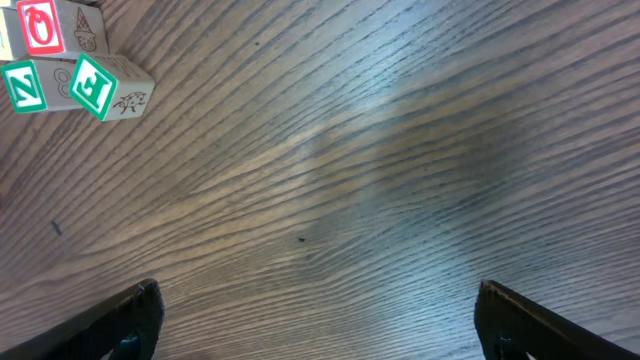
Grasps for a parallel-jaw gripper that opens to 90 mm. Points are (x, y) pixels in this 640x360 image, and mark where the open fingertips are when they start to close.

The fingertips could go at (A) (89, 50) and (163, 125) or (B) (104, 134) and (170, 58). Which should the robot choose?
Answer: B

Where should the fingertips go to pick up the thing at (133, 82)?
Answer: [[117, 142], [133, 22]]

